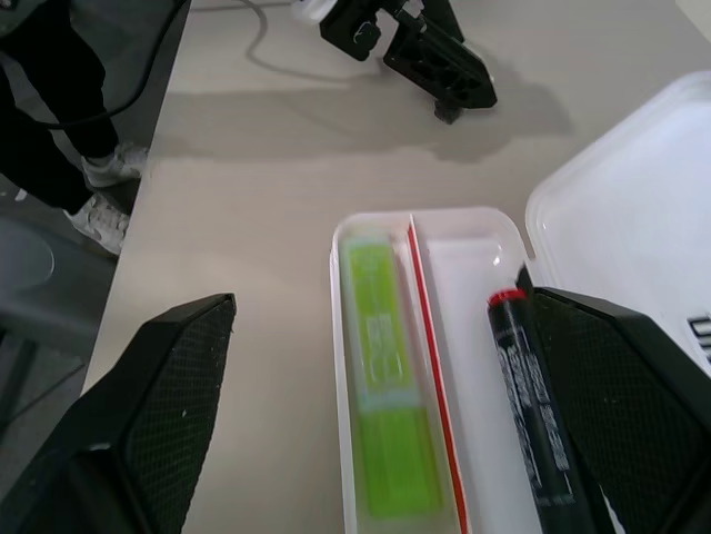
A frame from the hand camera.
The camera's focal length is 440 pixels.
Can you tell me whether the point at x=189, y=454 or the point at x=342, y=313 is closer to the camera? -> point at x=189, y=454
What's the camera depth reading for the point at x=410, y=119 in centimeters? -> 25.4
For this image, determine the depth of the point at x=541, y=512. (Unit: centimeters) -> 14.1
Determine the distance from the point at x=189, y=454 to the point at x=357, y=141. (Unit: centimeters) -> 20.0
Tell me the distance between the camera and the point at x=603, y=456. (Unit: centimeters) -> 7.3
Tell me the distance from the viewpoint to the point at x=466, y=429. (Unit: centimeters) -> 16.5
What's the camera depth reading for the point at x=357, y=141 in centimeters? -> 24.3
